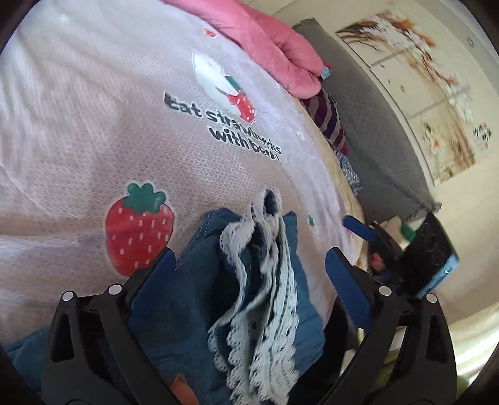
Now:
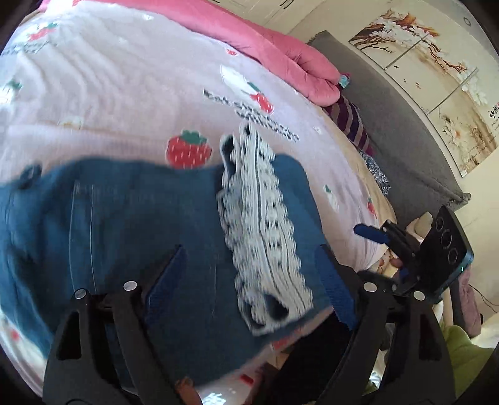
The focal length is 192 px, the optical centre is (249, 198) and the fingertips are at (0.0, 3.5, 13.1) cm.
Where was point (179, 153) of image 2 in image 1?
[125, 239]
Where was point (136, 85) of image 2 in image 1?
[59, 101]
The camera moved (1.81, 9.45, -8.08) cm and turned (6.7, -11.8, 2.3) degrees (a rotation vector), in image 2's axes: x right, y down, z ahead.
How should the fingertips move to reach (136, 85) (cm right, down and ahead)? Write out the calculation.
In image 1: (59, 101)
Lens distortion: too large to triangulate
Estimated depth ≈ 19.8 cm
Right of the camera ≈ -15.6 cm
Down from the camera ≈ -15.7 cm
Offset = (right, down, depth) - fingertips = (-15.6, -15.7, 19.8) - (0.0, 3.5, 13.1) = (-15.6, -19.2, 6.7) cm
Between the fingers? no
